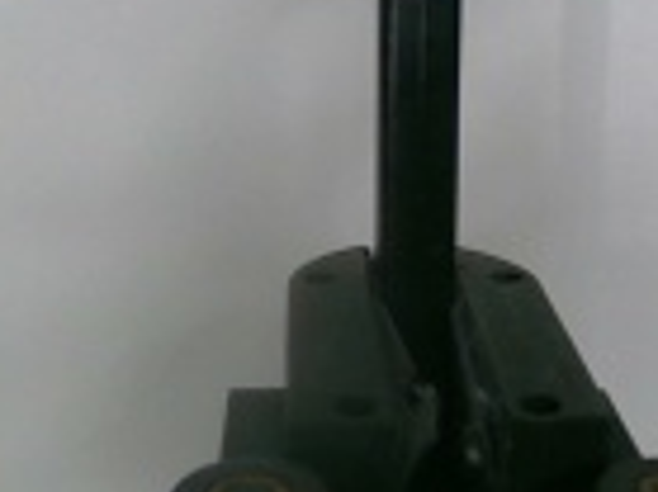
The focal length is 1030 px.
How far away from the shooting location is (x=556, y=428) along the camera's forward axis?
0.078 m

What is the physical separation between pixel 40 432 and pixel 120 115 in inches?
2.17

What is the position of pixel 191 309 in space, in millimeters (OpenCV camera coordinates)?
(-23, 11, 170)

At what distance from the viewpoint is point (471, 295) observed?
0.100 meters

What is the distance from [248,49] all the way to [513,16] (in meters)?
0.044

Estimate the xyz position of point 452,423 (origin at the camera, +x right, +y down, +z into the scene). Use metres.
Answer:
(0.011, 0.016, 0.092)

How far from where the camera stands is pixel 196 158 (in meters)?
0.165

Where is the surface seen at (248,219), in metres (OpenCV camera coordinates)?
(-0.013, -0.004, 0.168)

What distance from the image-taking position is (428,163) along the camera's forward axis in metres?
0.095

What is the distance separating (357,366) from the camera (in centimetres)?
8.7

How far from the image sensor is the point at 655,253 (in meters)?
0.181

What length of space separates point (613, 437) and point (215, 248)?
99mm

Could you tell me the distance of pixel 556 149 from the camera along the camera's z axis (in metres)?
0.176

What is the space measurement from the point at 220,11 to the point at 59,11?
0.025 metres

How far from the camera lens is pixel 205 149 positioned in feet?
0.542

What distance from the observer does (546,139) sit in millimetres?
175
